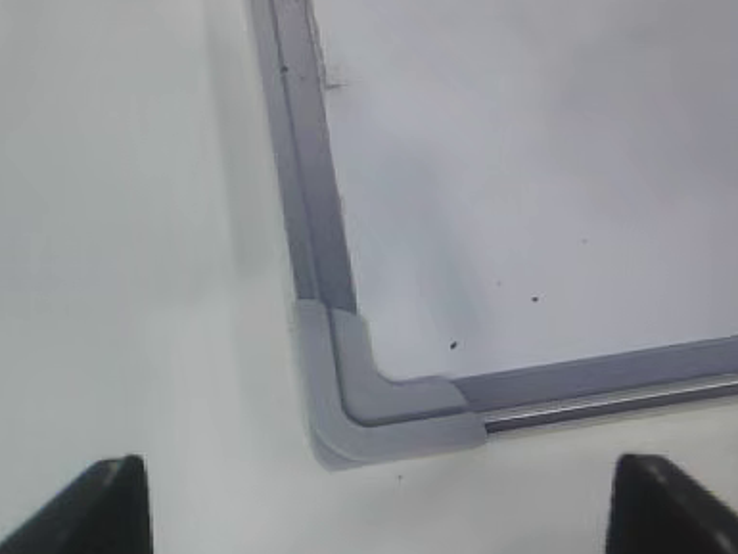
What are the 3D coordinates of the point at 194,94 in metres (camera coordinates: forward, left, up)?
(0.295, 0.055, 0.057)

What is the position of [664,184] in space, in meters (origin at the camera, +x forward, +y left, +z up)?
(0.287, -0.089, 0.028)

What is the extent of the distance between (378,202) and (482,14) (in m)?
0.072

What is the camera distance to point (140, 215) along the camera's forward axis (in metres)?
0.284

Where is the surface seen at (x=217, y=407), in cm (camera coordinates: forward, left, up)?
(27.0, 4.3, -3.7)

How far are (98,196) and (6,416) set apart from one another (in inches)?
2.74

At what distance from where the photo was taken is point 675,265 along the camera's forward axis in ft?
0.919

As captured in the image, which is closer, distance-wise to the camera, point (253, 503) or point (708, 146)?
point (253, 503)

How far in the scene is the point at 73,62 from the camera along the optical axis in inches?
11.69

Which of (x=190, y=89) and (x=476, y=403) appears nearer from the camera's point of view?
(x=476, y=403)

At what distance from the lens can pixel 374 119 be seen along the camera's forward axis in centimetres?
29.0

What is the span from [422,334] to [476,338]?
0.051 ft

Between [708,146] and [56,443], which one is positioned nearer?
[56,443]

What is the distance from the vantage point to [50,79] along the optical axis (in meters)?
0.295

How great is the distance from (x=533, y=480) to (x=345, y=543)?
0.184ft

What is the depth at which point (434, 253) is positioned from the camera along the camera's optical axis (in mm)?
278

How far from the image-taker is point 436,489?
26.7cm

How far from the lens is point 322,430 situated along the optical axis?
0.846ft

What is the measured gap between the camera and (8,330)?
27.4 cm

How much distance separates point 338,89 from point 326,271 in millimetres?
59

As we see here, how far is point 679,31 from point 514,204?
80 millimetres
